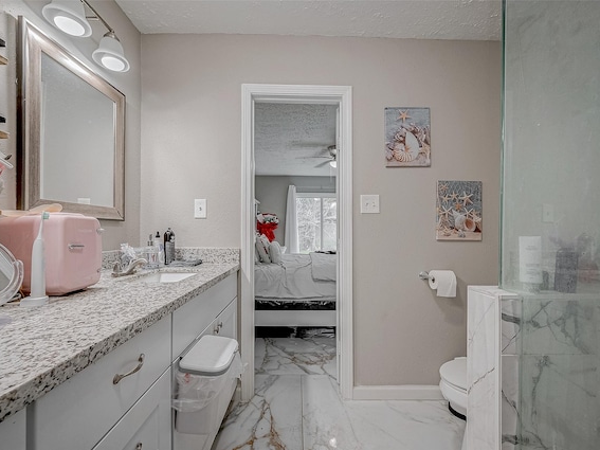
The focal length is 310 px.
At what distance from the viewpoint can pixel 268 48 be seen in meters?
1.94

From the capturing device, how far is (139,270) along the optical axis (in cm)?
159

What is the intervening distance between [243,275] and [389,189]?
3.55 ft

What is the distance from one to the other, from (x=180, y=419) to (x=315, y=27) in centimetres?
208

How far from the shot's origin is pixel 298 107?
119 inches

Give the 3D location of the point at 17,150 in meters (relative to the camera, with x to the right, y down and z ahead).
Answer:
(-1.04, -0.27, 1.13)

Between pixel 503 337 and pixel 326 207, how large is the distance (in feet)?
18.6

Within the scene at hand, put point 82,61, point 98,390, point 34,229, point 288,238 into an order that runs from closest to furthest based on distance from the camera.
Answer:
1. point 98,390
2. point 34,229
3. point 82,61
4. point 288,238

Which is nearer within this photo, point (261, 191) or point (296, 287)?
point (296, 287)

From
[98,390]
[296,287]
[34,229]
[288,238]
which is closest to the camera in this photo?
[98,390]

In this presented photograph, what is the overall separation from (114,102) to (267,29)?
993 mm

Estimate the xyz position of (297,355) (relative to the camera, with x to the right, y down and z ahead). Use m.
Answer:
(-0.02, 1.08, 2.54)

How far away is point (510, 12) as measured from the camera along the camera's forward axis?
1.06 metres

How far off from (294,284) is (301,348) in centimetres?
60

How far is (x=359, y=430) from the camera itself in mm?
1612

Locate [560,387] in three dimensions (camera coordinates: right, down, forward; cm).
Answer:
(77, 48, 89)

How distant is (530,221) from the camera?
3.33 feet

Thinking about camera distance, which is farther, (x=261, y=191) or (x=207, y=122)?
(x=261, y=191)

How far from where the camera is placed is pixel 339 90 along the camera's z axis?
1.93 m

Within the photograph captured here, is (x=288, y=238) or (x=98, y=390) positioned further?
(x=288, y=238)

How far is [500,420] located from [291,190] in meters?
5.63

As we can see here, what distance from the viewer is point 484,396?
1.14 meters

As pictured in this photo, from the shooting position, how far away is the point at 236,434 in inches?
60.9
